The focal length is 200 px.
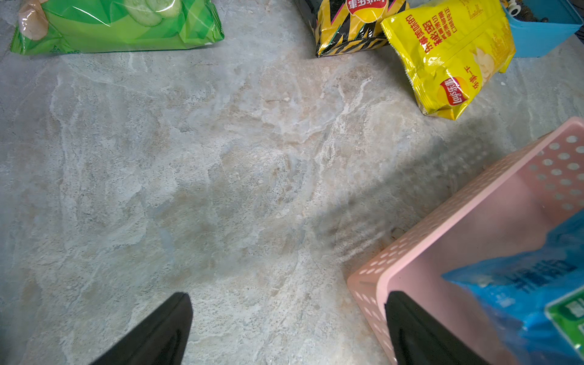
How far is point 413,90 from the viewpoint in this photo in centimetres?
32.9

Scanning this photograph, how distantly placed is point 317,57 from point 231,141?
0.191m

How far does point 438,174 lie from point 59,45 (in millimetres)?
487

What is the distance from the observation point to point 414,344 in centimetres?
7.5

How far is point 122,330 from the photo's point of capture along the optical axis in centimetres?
17.9

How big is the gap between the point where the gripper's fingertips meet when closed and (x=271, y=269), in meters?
0.124

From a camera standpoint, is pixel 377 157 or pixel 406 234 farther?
pixel 377 157

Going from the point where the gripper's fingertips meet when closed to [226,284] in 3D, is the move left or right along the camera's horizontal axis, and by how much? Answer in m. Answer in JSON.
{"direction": "left", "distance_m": 0.061}

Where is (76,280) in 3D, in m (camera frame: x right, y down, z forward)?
(-0.193, 0.080, 0.186)

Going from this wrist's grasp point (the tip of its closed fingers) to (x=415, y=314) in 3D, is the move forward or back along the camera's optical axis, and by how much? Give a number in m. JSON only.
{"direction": "back", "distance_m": 0.019}

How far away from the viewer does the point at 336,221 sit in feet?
0.789

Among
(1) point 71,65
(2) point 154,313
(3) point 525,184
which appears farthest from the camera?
(3) point 525,184

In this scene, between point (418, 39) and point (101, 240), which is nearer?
point (101, 240)

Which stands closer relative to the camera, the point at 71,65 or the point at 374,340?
the point at 374,340

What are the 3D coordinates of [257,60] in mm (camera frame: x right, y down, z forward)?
(-45, -171, 300)

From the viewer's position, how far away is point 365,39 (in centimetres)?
30.7

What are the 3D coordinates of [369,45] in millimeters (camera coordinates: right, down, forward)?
(128, -208, 325)

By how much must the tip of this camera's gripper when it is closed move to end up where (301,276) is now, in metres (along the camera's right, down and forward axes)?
(0.013, 0.038, 0.121)

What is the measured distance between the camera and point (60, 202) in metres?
0.204

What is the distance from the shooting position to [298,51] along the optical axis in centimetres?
31.8

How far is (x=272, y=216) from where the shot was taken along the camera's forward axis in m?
0.231

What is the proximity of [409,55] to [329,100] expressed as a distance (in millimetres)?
127

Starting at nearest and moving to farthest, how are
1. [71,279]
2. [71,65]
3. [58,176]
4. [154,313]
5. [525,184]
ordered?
[154,313] < [71,279] < [58,176] < [71,65] < [525,184]

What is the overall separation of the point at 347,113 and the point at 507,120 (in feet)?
0.939

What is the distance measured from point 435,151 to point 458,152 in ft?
0.127

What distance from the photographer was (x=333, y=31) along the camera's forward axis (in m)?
0.285

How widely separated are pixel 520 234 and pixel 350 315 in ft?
0.843
